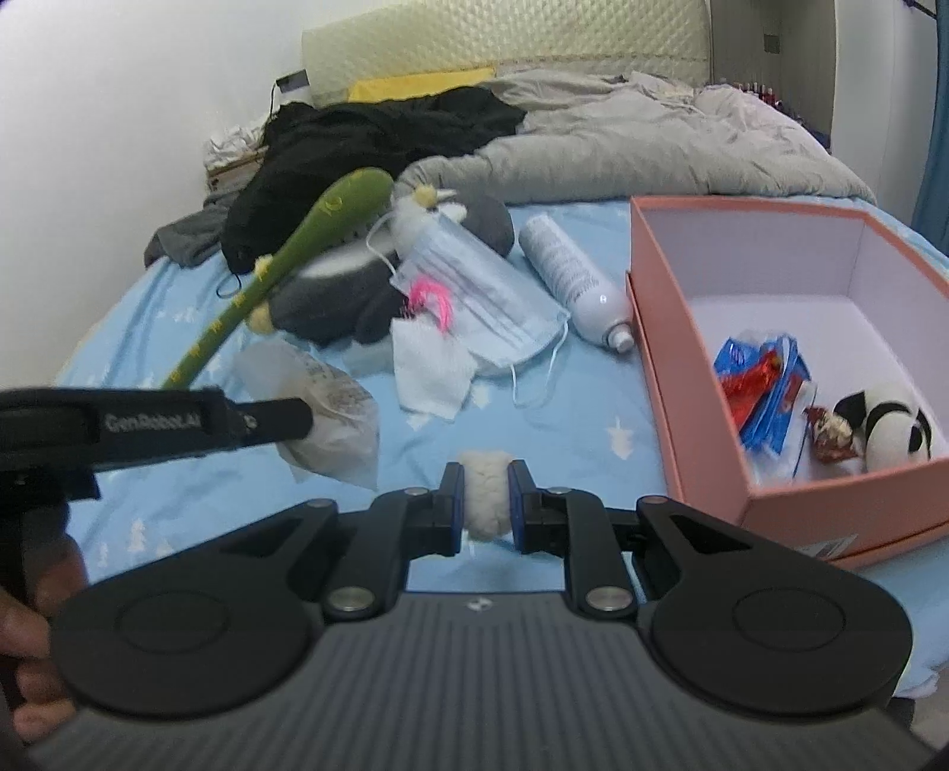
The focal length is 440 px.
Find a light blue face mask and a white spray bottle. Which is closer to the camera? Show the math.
Light blue face mask: pixel (505, 316), depth ~ 43.2 cm
White spray bottle: pixel (601, 314), depth ~ 38.9 cm
Comparison: 38.9 < 43.2
Closer to the camera: white spray bottle
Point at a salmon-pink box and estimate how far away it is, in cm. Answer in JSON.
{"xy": [719, 268], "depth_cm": 42.3}
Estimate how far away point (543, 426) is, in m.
0.350
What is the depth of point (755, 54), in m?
1.330
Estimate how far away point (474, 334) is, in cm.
43.2
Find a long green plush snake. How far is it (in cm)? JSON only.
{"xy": [354, 199], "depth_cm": 43.2}
